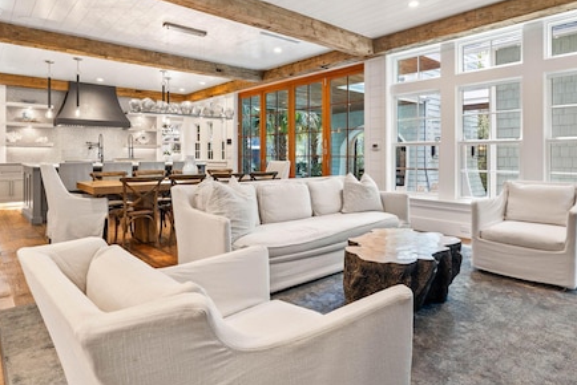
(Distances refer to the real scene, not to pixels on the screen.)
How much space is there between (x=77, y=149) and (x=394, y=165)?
807 centimetres

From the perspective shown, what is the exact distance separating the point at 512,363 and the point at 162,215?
4694mm

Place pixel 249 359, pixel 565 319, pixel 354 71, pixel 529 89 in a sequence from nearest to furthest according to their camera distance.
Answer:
1. pixel 249 359
2. pixel 565 319
3. pixel 529 89
4. pixel 354 71

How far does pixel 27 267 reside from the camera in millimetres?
1170

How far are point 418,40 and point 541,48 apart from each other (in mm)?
1489

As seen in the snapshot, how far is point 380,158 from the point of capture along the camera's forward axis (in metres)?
6.04

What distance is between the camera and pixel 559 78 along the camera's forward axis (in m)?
4.31

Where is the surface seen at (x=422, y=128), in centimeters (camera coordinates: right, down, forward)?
(207, -101, 572)

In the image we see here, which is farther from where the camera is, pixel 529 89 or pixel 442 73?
pixel 442 73

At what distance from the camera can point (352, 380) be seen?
1.15 m

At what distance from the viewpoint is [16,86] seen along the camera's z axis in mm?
9074

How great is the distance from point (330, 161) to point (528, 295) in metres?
4.40

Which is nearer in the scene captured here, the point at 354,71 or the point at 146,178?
the point at 146,178

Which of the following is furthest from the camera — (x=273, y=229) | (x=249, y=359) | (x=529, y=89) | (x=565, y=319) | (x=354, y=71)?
(x=354, y=71)

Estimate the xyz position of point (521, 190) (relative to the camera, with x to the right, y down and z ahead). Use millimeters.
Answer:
(2475, -27, 3900)

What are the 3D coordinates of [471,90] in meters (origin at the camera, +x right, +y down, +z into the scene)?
(2.59, -1.44, 5.15)

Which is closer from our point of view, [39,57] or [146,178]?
[146,178]

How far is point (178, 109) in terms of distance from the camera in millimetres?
6861

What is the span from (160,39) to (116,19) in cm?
90

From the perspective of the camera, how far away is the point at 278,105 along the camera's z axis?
823cm

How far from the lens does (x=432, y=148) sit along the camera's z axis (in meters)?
5.60

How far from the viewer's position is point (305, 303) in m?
3.00

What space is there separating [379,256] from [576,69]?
11.6 ft
